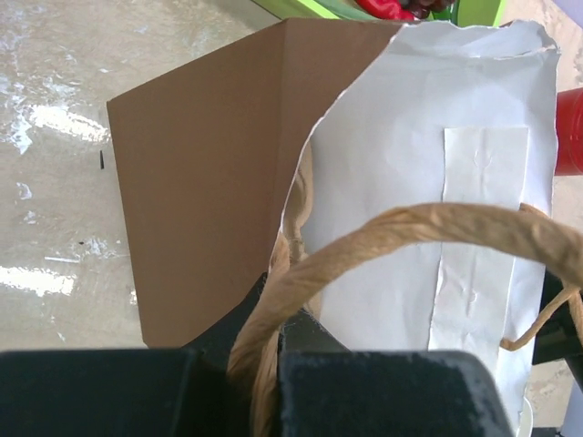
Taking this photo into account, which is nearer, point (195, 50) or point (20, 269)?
point (20, 269)

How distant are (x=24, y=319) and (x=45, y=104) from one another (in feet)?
0.61

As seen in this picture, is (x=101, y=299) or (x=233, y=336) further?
(x=101, y=299)

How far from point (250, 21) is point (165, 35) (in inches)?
3.50

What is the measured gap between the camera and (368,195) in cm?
17.9

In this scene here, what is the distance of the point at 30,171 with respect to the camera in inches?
11.65

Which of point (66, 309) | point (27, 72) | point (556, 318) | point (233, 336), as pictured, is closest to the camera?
point (233, 336)

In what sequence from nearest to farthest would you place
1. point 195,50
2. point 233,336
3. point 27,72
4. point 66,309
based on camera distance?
point 233,336 < point 27,72 < point 66,309 < point 195,50

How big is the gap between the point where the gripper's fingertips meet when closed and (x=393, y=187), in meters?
0.08

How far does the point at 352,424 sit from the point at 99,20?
0.38 metres

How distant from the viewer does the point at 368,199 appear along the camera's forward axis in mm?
179

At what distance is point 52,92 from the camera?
0.30 meters

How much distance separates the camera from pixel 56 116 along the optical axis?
300 millimetres

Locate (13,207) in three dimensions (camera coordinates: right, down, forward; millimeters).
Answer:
(-238, -12, 293)

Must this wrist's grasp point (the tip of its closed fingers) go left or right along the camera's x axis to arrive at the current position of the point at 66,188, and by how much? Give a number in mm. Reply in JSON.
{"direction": "left", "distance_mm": 194}

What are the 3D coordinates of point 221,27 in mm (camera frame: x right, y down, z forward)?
(-75, -194, 352)

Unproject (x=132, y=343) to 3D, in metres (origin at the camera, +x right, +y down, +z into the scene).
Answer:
(-0.160, 0.119, 0.342)

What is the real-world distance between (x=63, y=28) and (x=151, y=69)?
0.239 ft

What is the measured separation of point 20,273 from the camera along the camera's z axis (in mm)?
299

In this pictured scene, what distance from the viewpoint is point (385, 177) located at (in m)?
0.18

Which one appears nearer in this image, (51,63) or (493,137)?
(493,137)

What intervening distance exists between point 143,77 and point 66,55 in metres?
0.06

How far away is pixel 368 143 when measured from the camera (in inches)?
6.94

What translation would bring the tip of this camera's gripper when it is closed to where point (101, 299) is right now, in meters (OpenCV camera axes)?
(-0.174, 0.049, 0.180)

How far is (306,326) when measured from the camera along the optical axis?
0.292 feet

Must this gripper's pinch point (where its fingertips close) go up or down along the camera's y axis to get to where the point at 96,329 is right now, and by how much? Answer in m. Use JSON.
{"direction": "down", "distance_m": 0.076}

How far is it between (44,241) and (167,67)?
0.19 meters
